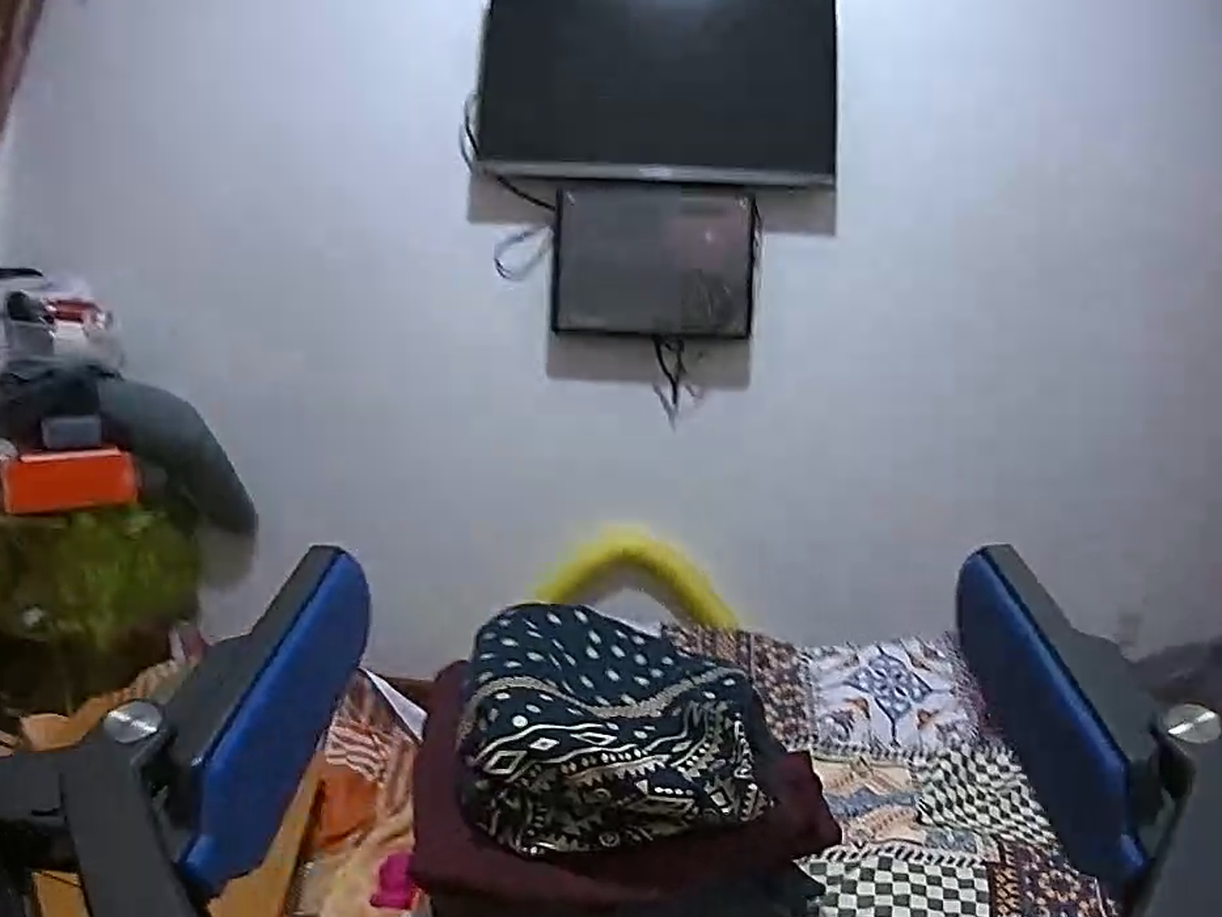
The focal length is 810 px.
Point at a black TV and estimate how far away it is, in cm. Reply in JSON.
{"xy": [658, 80], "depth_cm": 152.1}
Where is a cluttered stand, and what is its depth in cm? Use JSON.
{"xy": [59, 490], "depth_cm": 109.5}
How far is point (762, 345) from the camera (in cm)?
161.5
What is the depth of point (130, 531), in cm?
127.5
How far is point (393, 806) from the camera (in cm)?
83.2
